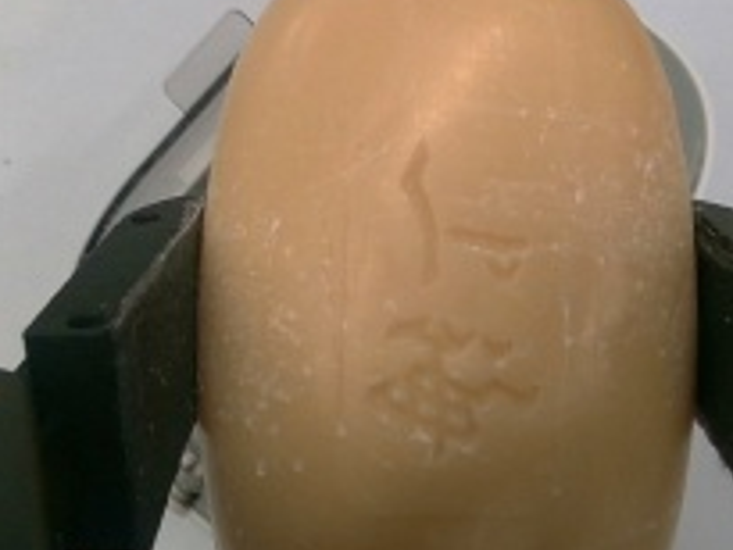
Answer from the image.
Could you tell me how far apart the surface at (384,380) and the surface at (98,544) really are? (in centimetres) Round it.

3

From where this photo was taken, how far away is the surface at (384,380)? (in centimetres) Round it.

8

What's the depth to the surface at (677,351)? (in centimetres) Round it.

9

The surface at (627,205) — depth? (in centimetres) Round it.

8

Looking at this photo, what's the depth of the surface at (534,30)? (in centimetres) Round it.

9

